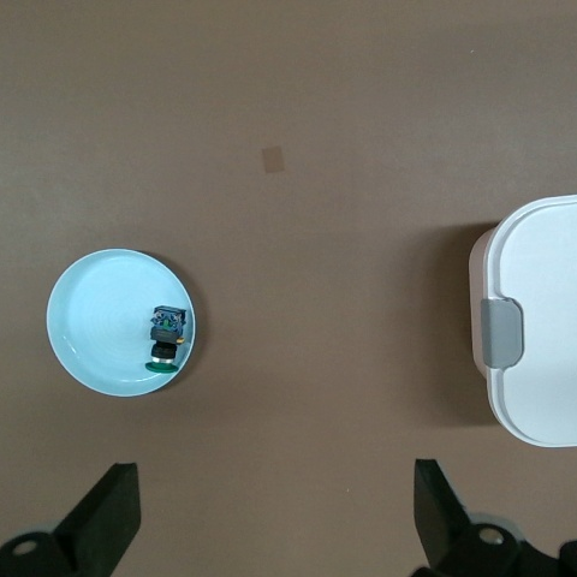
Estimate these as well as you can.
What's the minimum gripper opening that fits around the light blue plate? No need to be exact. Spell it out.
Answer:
nineteen centimetres
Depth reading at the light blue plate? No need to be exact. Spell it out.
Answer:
fifty-nine centimetres
